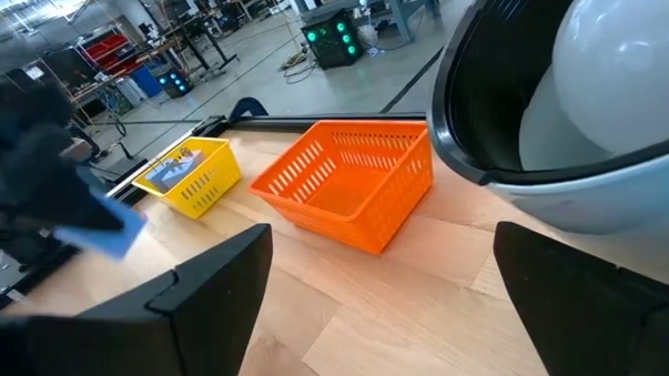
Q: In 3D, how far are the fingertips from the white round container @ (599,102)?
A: about 6.8 cm
